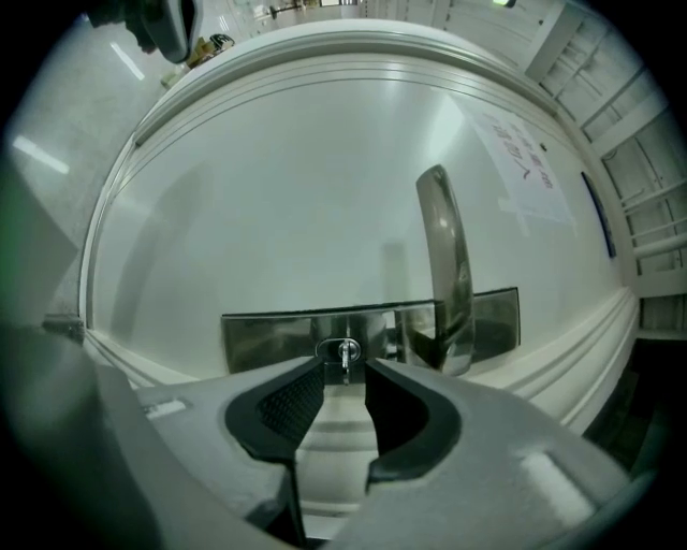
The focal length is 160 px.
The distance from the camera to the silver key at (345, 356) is 0.13 m.
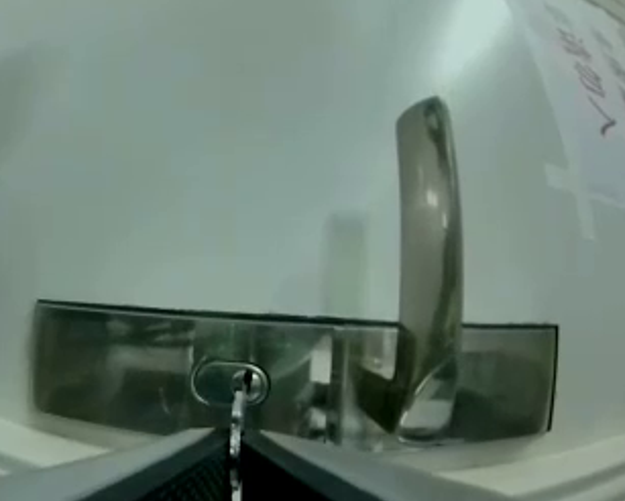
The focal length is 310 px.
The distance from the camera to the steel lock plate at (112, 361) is 0.13 m.
